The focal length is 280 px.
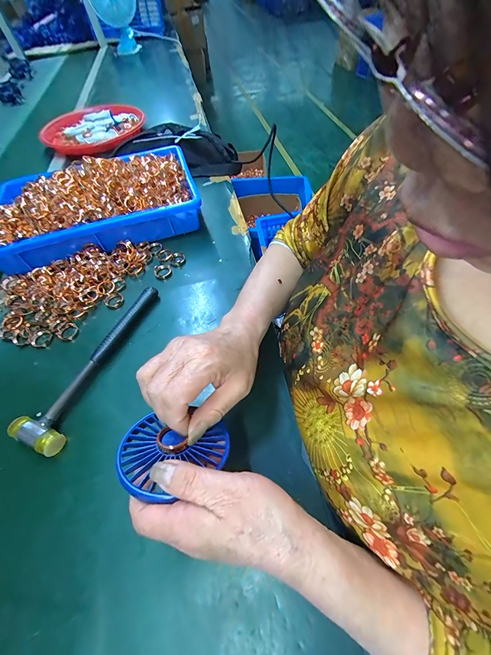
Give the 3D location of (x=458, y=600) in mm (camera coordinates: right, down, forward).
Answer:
(121, 155, 158)

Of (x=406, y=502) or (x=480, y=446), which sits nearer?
(x=480, y=446)

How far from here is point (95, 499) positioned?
0.28 metres

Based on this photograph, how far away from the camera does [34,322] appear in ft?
1.30

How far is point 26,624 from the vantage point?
0.759ft

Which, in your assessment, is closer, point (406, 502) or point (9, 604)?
point (406, 502)

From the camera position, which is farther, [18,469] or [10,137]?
[10,137]

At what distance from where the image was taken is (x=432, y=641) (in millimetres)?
165

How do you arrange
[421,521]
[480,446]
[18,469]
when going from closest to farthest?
1. [480,446]
2. [421,521]
3. [18,469]

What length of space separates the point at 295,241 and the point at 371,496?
0.28 meters

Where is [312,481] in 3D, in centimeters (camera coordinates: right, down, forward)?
(6.5, 14.9, 27.0)

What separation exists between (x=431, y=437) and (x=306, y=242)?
0.23 metres

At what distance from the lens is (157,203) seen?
0.46 metres

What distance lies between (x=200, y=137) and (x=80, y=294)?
0.45 metres

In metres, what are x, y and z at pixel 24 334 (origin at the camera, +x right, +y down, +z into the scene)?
(-0.312, 0.009, 0.393)

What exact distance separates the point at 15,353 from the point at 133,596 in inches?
12.64

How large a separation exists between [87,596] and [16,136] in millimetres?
1252

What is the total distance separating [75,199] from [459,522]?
55.5 cm

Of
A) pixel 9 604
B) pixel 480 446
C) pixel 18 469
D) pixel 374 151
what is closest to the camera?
pixel 480 446

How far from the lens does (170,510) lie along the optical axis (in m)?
0.18

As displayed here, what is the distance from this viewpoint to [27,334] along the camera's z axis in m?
0.39

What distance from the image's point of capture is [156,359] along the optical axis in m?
0.23

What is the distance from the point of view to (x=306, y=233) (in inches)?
12.88
